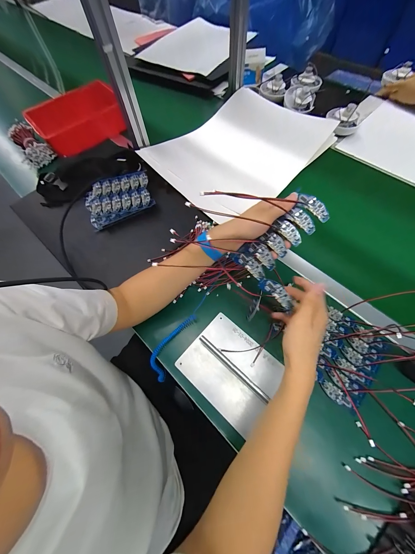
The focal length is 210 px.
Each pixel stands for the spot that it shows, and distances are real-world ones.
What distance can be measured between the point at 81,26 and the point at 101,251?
1673mm

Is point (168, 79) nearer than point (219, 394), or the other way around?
point (219, 394)

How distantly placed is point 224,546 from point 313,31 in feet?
6.03

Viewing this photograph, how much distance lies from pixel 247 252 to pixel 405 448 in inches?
16.14

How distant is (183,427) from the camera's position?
59.8cm

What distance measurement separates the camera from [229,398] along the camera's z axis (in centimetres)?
38.7

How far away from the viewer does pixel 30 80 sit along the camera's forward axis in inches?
41.91

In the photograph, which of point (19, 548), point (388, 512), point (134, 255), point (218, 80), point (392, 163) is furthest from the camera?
point (218, 80)

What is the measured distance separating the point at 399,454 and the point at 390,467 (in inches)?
1.14

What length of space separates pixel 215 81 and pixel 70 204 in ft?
2.51

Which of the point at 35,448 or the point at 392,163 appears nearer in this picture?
the point at 35,448

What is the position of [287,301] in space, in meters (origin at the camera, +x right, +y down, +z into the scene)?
(0.130, 0.040, 0.347)

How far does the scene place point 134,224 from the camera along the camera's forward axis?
1.914ft

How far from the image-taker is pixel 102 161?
637 millimetres

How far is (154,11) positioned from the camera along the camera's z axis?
134.0 cm

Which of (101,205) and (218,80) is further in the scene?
(218,80)

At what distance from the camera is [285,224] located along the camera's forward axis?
342 millimetres

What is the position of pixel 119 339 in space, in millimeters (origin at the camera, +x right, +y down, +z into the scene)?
(-324, 231, 781)

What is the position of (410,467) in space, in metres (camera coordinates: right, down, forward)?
(0.318, 0.299, 0.334)

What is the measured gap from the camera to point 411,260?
1.557 ft

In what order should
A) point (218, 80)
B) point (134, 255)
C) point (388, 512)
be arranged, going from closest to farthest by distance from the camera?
1. point (388, 512)
2. point (134, 255)
3. point (218, 80)

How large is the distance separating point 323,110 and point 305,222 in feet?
2.24

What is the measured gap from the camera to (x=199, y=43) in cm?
104.4
